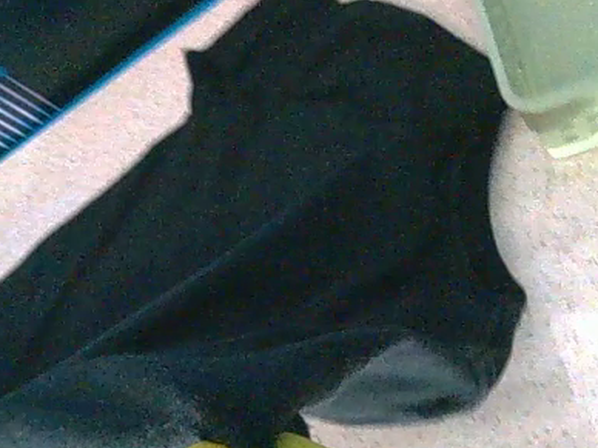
The surface at 134,153 is more remote from the camera than the surface at 486,170 by 229 mm.
The 3D distance between the surface at 134,153 and the surface at 250,53 comes to 167 mm.
Taking depth into account, the surface at 151,222 and the surface at 486,170 are 319 mm apart.
Measured from the camera, the surface at 480,182 is 410 mm away.
Measured in 3D, the distance from the surface at 486,316 to the surface at 480,182 is 100 mm.
